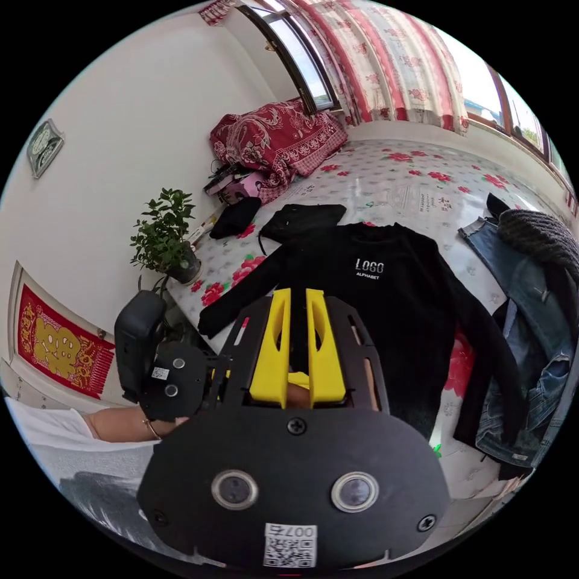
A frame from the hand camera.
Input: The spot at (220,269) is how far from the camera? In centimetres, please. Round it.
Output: Approximately 80 centimetres
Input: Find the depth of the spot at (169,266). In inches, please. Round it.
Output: Approximately 26 inches
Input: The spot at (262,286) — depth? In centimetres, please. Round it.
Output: Approximately 58 centimetres
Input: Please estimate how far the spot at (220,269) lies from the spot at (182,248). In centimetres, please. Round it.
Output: Approximately 21 centimetres
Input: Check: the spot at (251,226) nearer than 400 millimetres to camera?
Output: Nope
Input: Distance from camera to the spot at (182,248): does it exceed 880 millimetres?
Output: Nope
